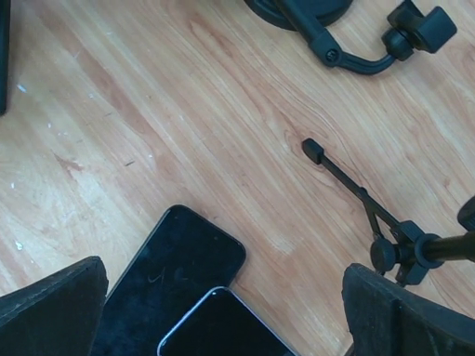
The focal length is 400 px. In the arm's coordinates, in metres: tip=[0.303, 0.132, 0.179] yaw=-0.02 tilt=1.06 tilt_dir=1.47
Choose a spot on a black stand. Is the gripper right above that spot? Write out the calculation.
Black stand: pixel (418, 32)
Going straight down, the gripper lands at: (202, 280)
Gap right in the image ≈ 0.153 m
Gap up in the image ≈ 0.180 m
Image right, in the arm's axes = (cos(yaw), sin(yaw)) = (cos(-0.02), sin(-0.02)) = (1.000, -0.020)
Image up, in the arm's axes = (-sin(yaw), cos(yaw)) = (0.020, 1.000)
Move = gap right * image right + gap up * image up = 0.153 * (1.000, -0.020) + 0.180 * (0.020, 1.000) = (0.157, 0.177) m
Goal = tip + move = (0.303, 0.132) + (0.157, 0.177) = (0.460, 0.309) m
Distance to move = sqrt(0.157^2 + 0.177^2) = 0.237 m
Lined up (within 0.02 m)? 0.237 >= 0.02, so no
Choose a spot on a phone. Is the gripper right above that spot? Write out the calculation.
Phone: pixel (189, 259)
Going straight down, the gripper lands at: (202, 280)
Gap right in the image ≈ -0.010 m
Gap up in the image ≈ 0.016 m
Image right, in the arm's axes = (cos(yaw), sin(yaw)) = (cos(-0.02), sin(-0.02)) = (1.000, -0.020)
Image up, in the arm's axes = (-sin(yaw), cos(yaw)) = (0.020, 1.000)
Move = gap right * image right + gap up * image up = -0.010 * (1.000, -0.020) + 0.016 * (0.020, 1.000) = (-0.010, 0.016) m
Goal = tip + move = (0.303, 0.132) + (-0.010, 0.016) = (0.293, 0.148) m
Distance to move = sqrt((-0.010)^2 + 0.016^2) = 0.019 m
Lined up (within 0.02 m)? 0.019 < 0.02, so yes
